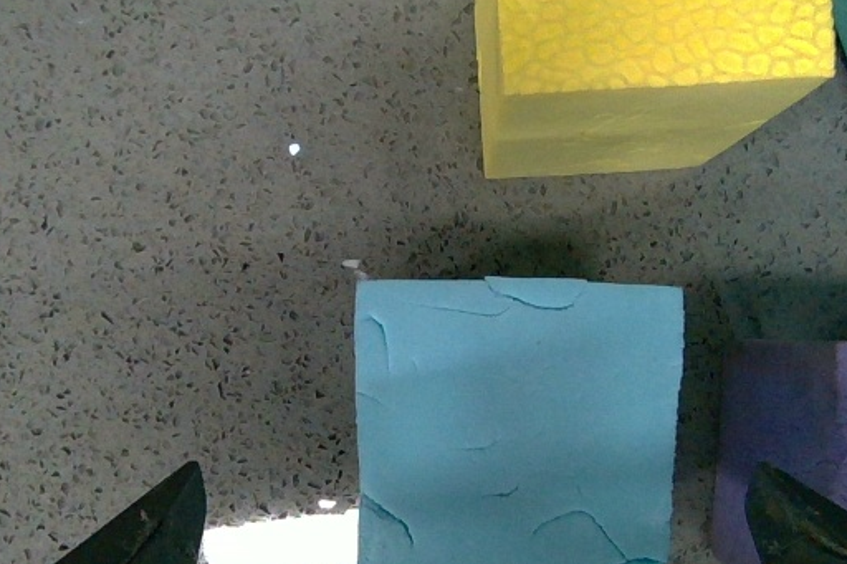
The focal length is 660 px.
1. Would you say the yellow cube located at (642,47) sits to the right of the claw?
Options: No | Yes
Yes
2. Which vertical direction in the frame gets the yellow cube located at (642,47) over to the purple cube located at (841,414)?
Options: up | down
down
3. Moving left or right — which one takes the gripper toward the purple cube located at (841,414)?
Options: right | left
right
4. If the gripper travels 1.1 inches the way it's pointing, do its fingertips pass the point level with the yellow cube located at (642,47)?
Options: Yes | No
No
